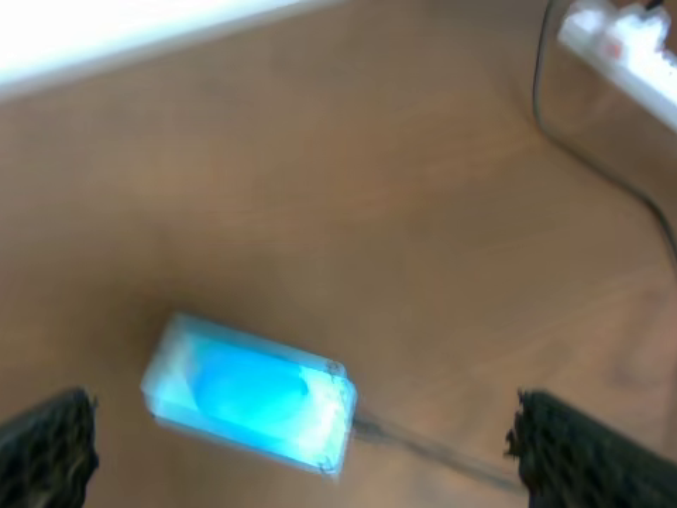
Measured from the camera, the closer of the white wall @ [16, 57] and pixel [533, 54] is the white wall @ [16, 57].
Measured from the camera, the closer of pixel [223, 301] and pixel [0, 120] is pixel [223, 301].
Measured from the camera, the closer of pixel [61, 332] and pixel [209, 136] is pixel [61, 332].
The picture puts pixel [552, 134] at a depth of 520 mm.
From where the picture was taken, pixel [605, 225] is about 461 mm away.
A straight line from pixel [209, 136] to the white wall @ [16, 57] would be 243 mm long.
